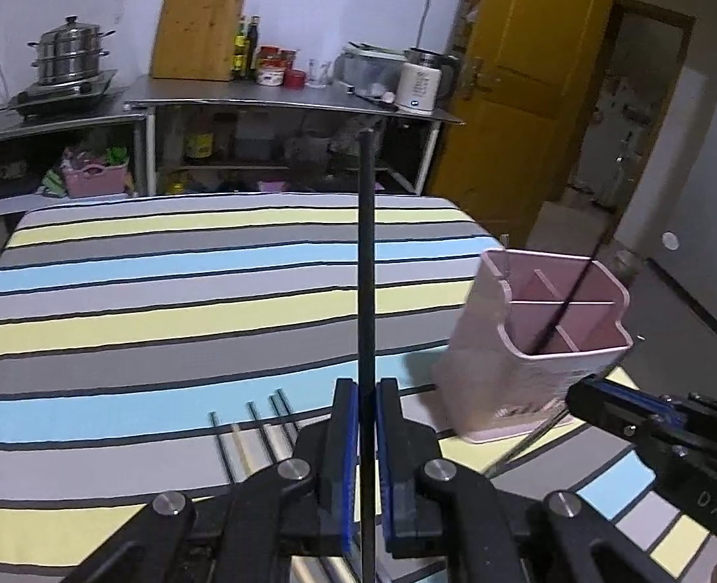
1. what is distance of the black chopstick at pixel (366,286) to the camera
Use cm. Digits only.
11.5
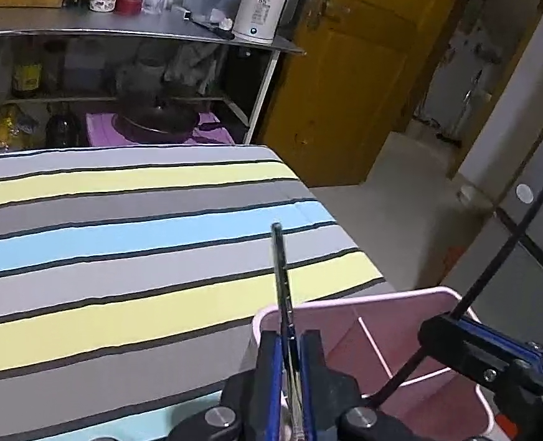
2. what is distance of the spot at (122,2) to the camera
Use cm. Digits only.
114.9
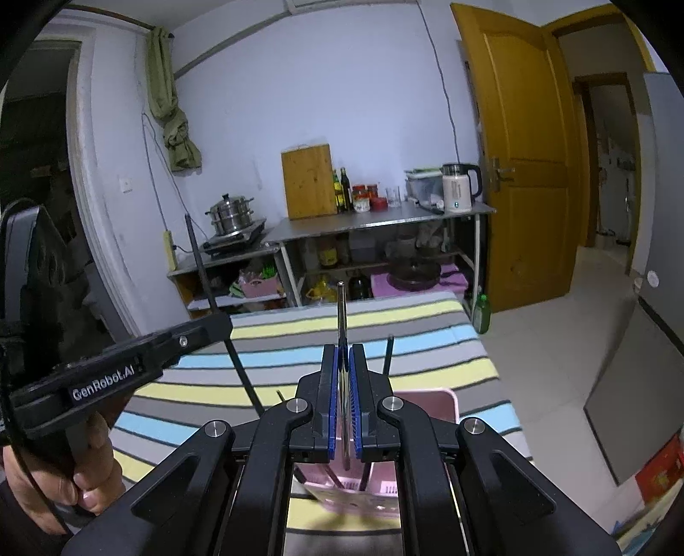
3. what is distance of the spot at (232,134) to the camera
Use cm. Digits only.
143.5
